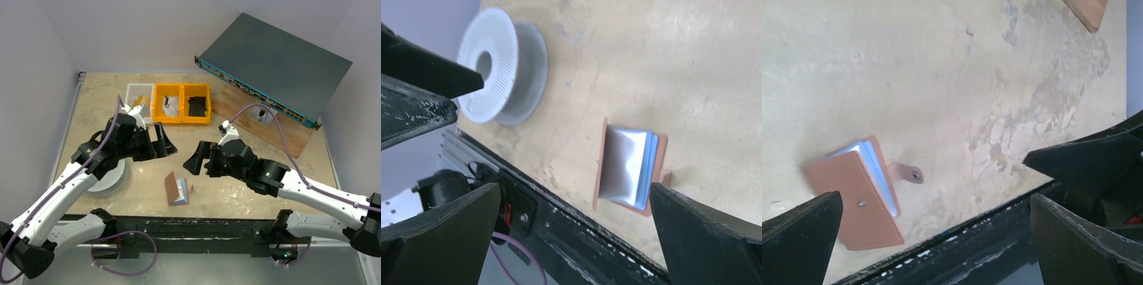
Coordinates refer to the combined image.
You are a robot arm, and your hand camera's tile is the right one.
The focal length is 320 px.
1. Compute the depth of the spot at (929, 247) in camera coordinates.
42.1 cm.
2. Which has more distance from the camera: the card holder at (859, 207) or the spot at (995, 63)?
The spot at (995, 63).
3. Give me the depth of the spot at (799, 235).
10.4 cm.
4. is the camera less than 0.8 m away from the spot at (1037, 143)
Yep.
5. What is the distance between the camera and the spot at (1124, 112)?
69.6 cm.
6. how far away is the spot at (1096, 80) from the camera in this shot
61.6 cm.
